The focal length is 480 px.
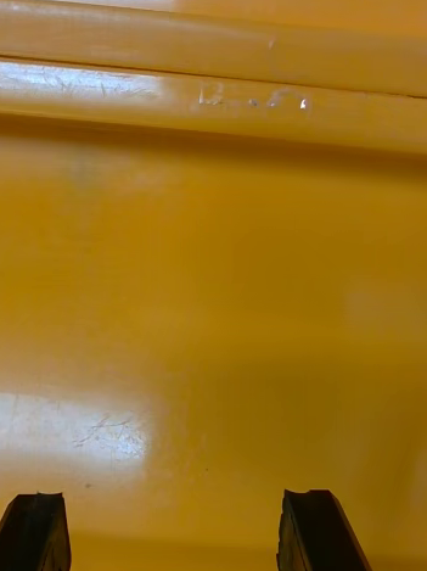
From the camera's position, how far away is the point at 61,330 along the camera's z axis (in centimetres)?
22.7

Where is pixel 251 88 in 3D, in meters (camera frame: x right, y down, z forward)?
(0.011, -0.056, 0.137)

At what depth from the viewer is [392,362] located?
9.56 inches

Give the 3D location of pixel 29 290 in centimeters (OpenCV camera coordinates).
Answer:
(-8.7, 0.2, 22.0)

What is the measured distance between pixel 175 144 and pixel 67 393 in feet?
0.44

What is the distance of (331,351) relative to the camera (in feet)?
0.79

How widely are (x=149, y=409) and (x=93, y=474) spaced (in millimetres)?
52

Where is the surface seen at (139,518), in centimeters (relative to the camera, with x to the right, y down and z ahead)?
(-4.2, 13.2, 26.8)

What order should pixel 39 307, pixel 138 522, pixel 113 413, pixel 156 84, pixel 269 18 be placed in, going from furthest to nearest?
pixel 138 522 → pixel 113 413 → pixel 39 307 → pixel 269 18 → pixel 156 84

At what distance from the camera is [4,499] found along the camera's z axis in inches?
10.26

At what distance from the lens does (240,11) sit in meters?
0.19

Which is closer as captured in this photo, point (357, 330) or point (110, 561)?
point (357, 330)

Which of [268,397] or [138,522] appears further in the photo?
[138,522]

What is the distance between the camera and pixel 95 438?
0.817 feet

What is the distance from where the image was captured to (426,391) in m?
0.25

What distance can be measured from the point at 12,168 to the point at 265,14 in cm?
12.2

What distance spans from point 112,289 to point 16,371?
0.07 meters

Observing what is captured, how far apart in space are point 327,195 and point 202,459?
0.15m

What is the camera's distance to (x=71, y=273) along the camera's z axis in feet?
0.72

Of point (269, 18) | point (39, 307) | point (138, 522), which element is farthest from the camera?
point (138, 522)

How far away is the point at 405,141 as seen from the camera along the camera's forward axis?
145 millimetres

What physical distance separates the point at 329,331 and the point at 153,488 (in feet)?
0.42
